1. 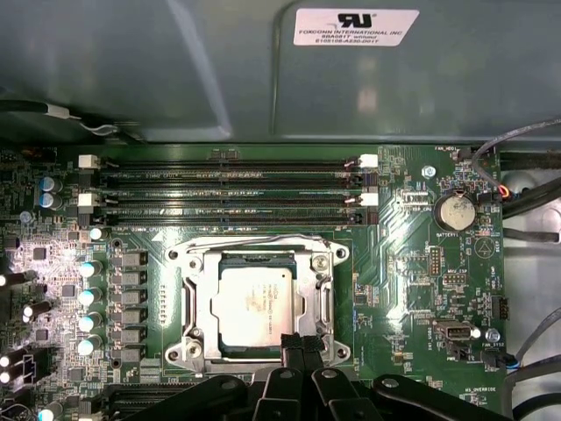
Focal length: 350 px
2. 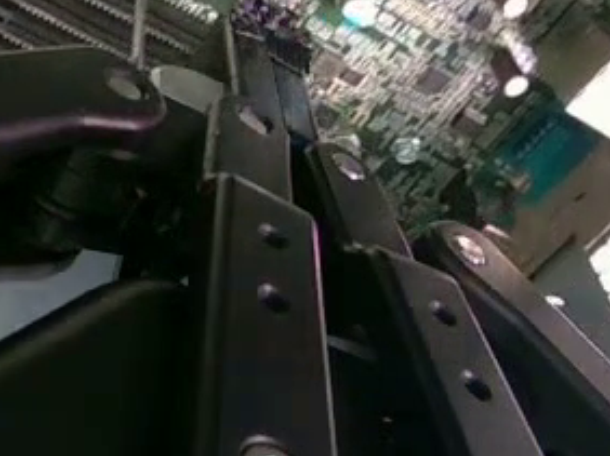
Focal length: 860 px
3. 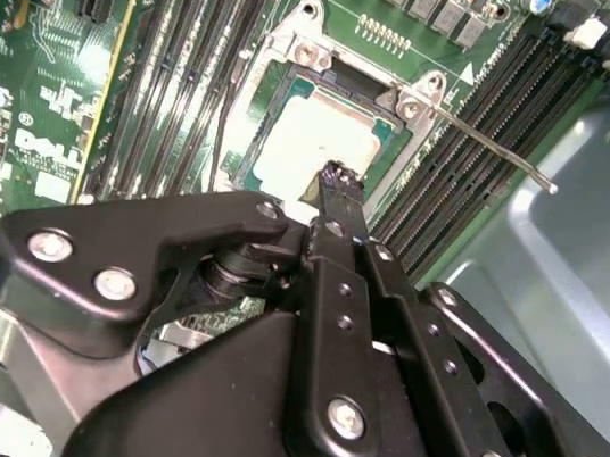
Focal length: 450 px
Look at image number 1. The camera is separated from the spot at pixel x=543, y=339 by 0.212 m.
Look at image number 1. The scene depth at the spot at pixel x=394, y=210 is 0.199 m.
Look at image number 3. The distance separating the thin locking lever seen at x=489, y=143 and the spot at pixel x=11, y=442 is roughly 0.281 m.
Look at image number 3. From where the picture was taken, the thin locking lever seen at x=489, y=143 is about 0.187 m away.
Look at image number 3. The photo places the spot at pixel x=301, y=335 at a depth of 0.080 m.
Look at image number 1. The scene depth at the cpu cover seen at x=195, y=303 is 0.189 m.
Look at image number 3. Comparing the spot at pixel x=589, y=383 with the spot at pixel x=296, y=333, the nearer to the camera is the spot at pixel x=296, y=333.
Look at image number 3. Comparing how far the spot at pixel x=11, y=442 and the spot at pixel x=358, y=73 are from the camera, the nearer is the spot at pixel x=358, y=73.
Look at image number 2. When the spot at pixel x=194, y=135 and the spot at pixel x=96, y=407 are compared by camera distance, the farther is the spot at pixel x=194, y=135.
